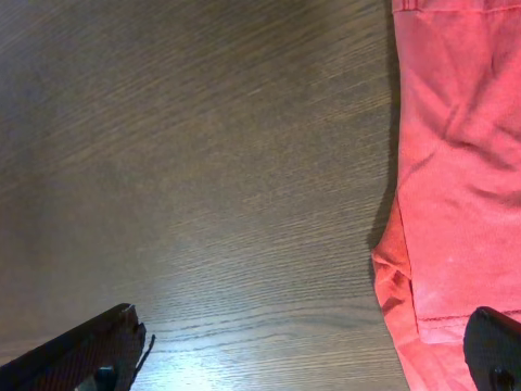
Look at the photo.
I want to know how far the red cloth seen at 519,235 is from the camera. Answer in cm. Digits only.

19.1

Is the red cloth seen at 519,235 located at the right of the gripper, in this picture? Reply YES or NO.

YES.

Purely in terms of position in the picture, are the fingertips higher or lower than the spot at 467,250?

Lower.

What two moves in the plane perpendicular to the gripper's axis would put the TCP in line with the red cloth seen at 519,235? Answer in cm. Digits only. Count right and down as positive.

[11.8, 2.9]

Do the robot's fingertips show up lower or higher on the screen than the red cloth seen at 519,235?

Lower.

